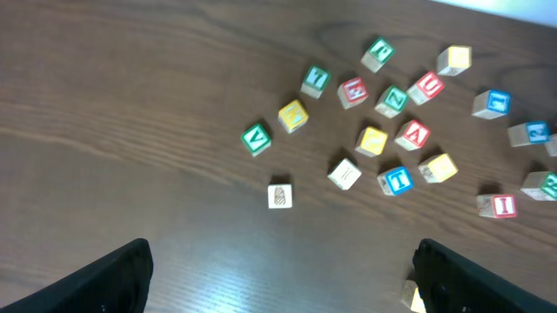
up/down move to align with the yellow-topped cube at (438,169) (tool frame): Down: 11.0 cm.
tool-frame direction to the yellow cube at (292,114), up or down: Down.
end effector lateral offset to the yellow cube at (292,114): Right: 1.6 cm.
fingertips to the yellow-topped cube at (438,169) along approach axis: 26.3 cm.
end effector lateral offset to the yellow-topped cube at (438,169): Right: 21.2 cm.
